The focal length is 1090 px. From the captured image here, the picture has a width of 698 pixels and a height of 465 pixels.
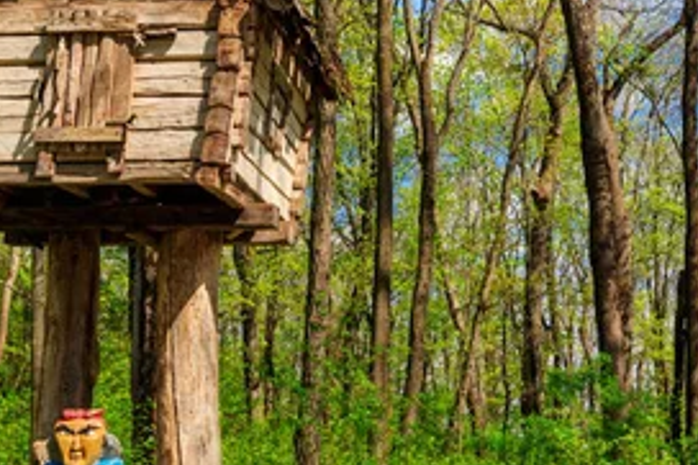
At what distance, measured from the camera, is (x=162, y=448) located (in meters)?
8.63

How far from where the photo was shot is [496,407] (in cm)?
3949

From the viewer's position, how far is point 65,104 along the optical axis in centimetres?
767

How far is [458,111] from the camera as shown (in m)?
32.7

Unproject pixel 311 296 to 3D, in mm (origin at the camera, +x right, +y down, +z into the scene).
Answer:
(-494, 881, 15377)

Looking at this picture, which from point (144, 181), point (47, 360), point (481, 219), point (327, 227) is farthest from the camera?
point (481, 219)

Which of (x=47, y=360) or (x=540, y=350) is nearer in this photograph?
(x=47, y=360)

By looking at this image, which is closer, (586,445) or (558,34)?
(586,445)

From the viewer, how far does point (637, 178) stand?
36.0 meters

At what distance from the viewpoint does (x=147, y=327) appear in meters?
17.0

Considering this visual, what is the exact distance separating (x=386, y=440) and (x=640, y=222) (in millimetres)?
24972

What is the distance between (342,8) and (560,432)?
16724mm

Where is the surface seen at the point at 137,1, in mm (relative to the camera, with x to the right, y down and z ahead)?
(-1456, -1609, 7802)

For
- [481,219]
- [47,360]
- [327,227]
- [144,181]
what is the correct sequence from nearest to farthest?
[144,181]
[47,360]
[327,227]
[481,219]

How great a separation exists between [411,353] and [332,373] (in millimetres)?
5762

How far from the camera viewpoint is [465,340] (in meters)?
29.7

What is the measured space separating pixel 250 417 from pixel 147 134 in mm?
11593

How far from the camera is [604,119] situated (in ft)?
46.8

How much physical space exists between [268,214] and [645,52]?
13740 mm

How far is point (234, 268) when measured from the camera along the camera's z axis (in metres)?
30.1

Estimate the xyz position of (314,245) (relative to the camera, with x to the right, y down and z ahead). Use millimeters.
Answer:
(-481, 179, 15993)

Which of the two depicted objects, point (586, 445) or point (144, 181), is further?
point (586, 445)

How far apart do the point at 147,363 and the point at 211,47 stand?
1031 cm
